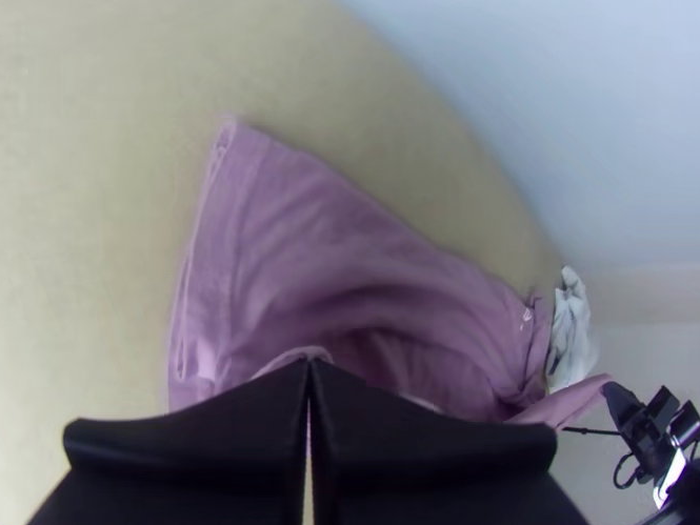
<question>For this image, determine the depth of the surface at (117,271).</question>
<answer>14 centimetres</answer>
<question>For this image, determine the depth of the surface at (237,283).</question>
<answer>16 centimetres</answer>
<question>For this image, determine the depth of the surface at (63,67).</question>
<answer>12 centimetres</answer>
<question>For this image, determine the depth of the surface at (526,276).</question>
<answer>51 centimetres</answer>
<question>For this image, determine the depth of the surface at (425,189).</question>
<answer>31 centimetres</answer>
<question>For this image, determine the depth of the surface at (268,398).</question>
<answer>7 centimetres</answer>
